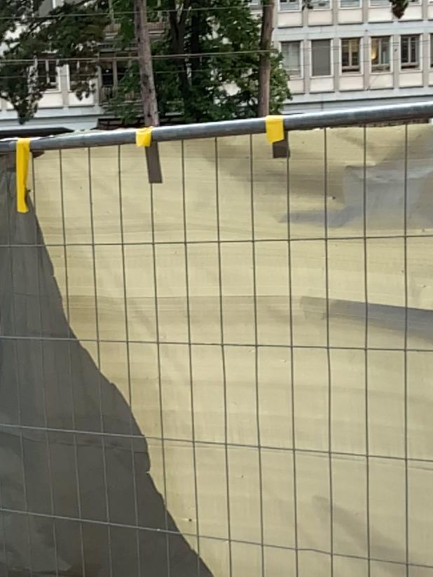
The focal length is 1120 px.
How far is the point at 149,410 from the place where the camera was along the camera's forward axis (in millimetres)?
3574

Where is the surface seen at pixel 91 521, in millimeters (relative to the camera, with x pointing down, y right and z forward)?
(764, -408, 3619)

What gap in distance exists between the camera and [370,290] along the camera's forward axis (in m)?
3.10

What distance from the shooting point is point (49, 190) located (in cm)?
350

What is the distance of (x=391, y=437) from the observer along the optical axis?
126 inches

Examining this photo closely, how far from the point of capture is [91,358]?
3.59m

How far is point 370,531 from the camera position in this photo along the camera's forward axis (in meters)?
3.28

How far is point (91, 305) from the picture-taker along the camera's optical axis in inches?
140

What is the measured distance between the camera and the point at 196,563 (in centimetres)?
354

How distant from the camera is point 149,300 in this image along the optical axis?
3.47 m
